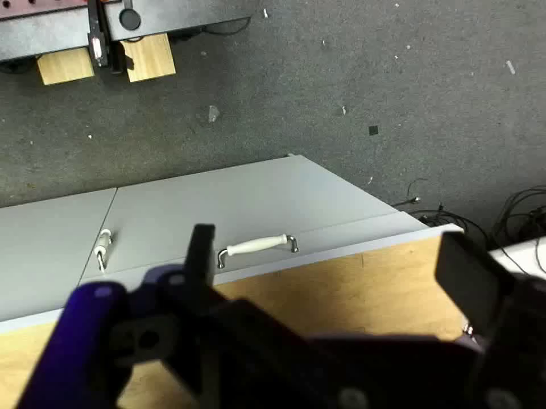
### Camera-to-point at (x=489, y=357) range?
The depth is 85 mm.

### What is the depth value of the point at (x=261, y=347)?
83 mm from the camera.

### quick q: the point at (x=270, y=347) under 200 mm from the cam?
Yes.

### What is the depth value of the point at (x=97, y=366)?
Roughly 83 mm from the viewpoint.

